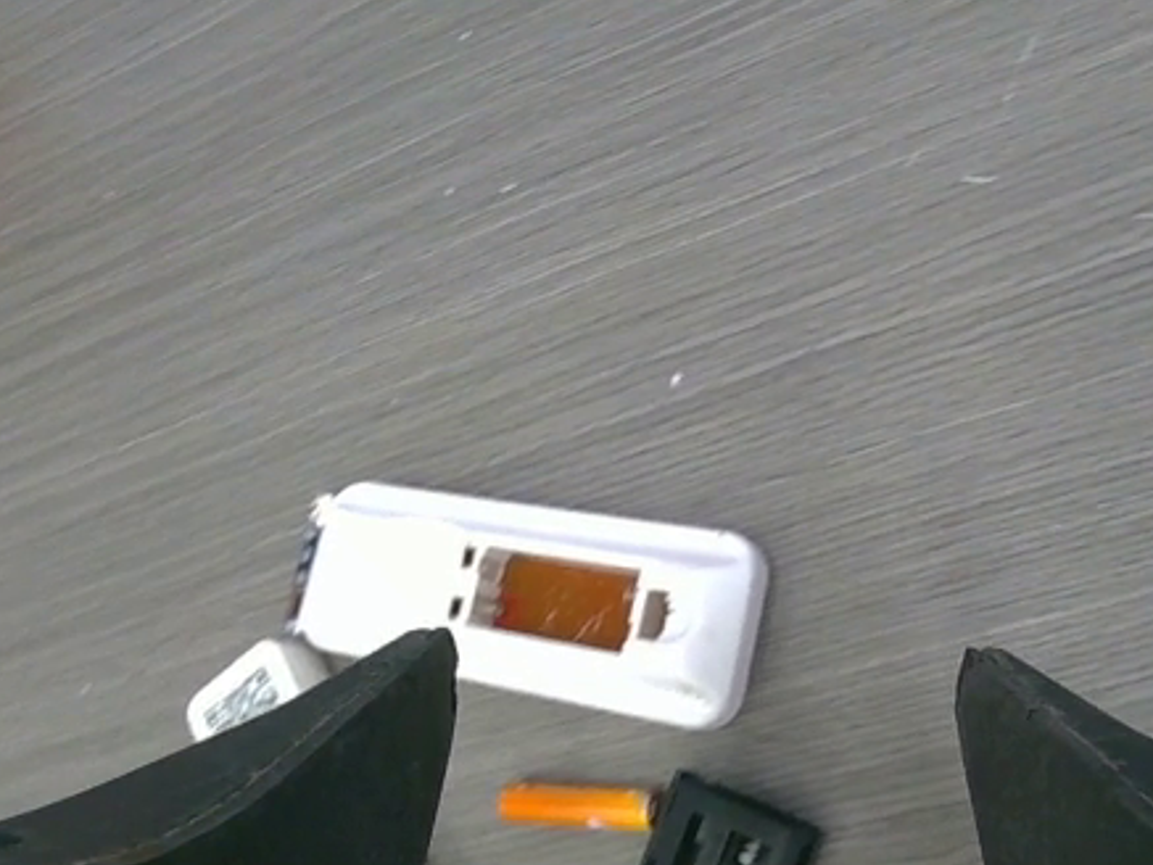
Q: Hey, how wide's the white casing seen at column 397, row 552? (in centimetres)
A: Around 5 cm.
Q: Tell me the distance from the viewpoint to the white casing seen at column 397, row 552. (in centimetres)
A: Around 28 cm.
Q: Guess how far the orange battery seen at column 526, row 803 is from the lens. (in centimetres)
A: Around 26 cm.
